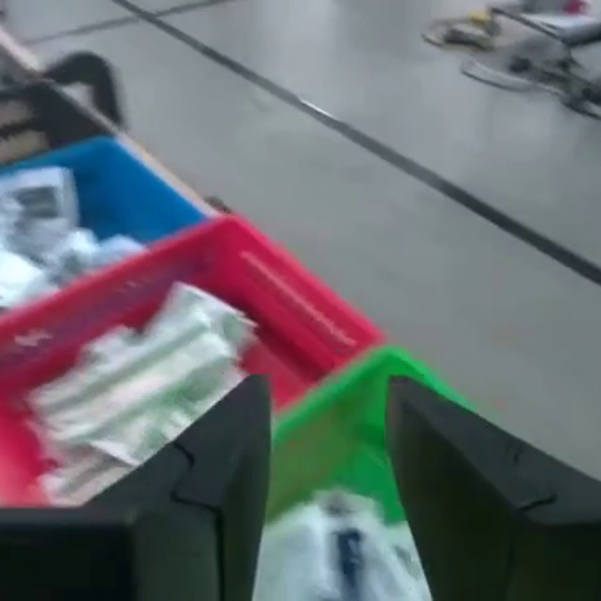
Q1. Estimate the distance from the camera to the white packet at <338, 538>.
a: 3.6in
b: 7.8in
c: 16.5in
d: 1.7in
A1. b: 7.8in

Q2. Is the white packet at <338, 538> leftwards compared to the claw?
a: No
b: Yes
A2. a: No

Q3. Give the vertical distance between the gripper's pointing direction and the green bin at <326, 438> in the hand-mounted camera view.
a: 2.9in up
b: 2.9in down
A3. b: 2.9in down

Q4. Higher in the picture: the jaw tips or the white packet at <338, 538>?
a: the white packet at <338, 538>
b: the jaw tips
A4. b: the jaw tips

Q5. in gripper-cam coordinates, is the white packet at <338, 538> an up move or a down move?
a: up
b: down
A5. b: down

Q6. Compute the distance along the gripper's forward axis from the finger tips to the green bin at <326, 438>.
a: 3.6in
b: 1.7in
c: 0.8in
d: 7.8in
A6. a: 3.6in

